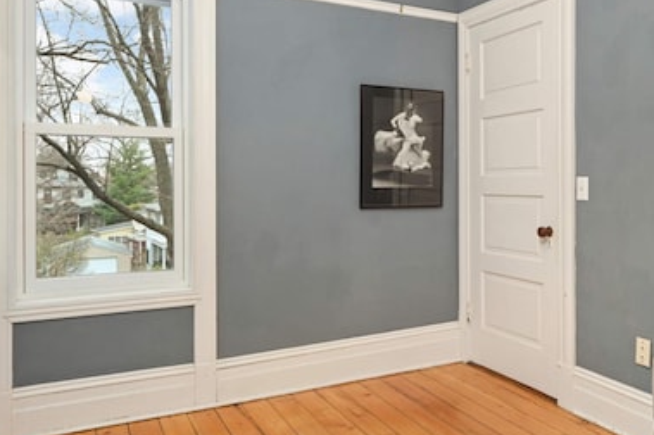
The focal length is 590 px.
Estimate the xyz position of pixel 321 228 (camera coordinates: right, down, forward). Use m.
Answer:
(-0.02, 0.06, 3.37)

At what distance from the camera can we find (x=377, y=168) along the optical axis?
137 inches

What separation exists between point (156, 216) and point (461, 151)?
184 cm

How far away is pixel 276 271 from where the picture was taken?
3277 mm

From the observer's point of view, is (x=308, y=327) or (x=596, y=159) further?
(x=308, y=327)

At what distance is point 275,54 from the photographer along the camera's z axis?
3191 mm

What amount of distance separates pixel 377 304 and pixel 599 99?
67.2 inches

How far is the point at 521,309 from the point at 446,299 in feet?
1.89

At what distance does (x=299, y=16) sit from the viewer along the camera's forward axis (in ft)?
10.6

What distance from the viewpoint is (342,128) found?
3.38 meters

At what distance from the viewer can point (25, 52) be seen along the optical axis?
2.86 metres

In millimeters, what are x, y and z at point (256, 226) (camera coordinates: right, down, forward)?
(-367, 45, 3221)

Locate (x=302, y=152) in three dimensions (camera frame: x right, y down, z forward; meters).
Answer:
(-0.13, -0.36, 3.29)

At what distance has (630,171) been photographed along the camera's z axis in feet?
8.29

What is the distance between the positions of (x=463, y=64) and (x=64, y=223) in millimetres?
2401

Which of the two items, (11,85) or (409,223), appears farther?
(409,223)

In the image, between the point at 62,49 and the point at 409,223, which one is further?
the point at 409,223

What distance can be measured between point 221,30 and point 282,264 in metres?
1.28

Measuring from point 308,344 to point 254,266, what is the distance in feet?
1.79

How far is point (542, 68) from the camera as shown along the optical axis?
9.81ft

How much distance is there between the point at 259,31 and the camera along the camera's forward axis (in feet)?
10.3
